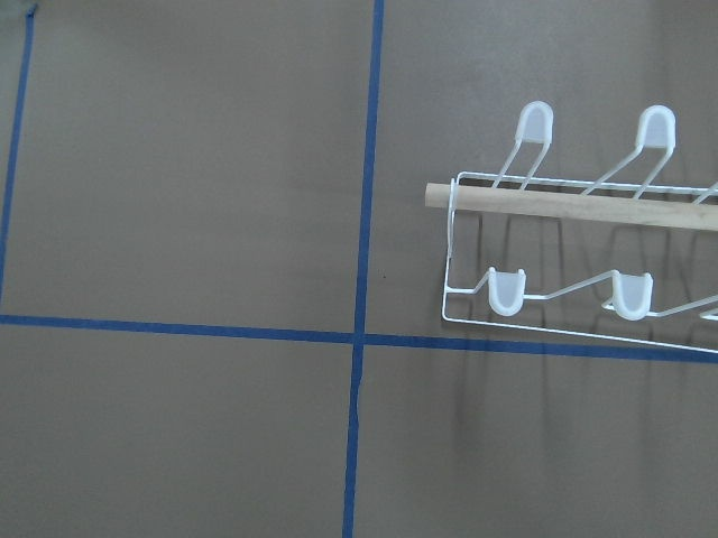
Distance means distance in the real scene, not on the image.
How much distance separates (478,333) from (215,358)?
0.804 ft

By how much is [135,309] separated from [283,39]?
12.12 inches

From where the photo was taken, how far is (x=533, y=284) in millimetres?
444

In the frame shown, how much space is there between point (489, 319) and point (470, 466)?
0.409ft

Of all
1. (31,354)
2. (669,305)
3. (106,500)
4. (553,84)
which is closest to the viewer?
(669,305)

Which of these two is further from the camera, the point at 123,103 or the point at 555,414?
the point at 123,103

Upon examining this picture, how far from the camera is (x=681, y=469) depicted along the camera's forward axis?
407 mm

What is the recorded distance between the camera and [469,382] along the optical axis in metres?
0.445

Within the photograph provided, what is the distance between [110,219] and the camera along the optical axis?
53.3 centimetres

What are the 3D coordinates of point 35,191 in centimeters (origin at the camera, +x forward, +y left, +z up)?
(55.5, 34.9, 8.2)

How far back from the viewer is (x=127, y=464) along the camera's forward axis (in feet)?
1.627

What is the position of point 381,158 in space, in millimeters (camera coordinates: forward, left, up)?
(486, -20, 102)

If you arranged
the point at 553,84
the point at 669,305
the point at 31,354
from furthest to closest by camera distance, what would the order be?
the point at 31,354 → the point at 553,84 → the point at 669,305

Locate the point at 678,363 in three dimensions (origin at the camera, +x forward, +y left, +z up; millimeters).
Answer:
(417, -256, -78)

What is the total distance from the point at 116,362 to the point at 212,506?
0.550 feet

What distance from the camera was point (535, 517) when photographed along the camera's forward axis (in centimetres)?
42.2

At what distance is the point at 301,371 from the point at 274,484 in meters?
0.103

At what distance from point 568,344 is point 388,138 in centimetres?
24.3

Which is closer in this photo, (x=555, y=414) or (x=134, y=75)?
(x=555, y=414)

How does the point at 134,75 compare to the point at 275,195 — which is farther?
the point at 134,75

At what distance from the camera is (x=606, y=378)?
42.5 centimetres

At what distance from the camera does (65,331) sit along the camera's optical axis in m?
0.527

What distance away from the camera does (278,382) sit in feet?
1.568
